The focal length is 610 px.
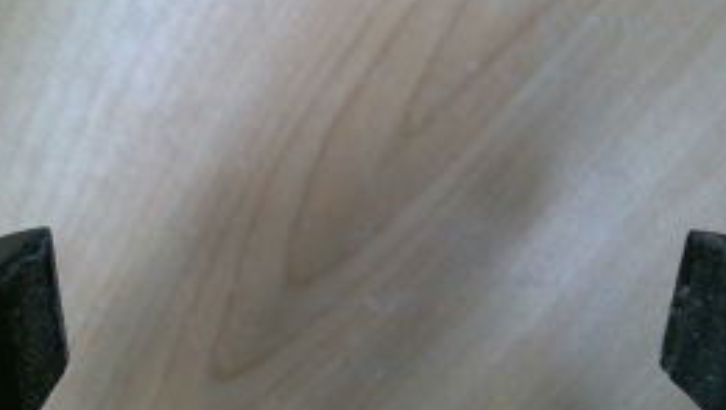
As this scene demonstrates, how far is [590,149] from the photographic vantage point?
0.408 ft

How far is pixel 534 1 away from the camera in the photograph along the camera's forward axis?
0.12 meters

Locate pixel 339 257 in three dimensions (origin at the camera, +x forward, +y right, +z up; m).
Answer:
(0.128, -0.005, -0.011)

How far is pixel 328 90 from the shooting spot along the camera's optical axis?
0.393ft

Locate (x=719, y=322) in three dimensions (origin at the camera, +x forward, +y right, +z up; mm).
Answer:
(88, 49, -16)

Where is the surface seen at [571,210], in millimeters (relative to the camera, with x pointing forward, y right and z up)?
(127, 41, -1)

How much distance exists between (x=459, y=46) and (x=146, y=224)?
0.237 ft

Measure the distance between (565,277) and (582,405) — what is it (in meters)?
0.03

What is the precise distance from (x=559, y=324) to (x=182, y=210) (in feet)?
0.27

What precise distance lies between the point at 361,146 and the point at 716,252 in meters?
0.06

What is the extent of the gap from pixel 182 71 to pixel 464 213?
6.3 cm

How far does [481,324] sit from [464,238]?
0.065ft

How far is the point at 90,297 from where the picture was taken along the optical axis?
0.13 meters

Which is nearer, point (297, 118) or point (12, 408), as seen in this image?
point (12, 408)

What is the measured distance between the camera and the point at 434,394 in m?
0.14

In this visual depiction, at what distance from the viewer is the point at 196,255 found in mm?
126

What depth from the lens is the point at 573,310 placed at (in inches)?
5.21

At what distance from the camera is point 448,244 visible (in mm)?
128

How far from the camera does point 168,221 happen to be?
4.90 inches

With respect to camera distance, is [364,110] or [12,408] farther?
[364,110]
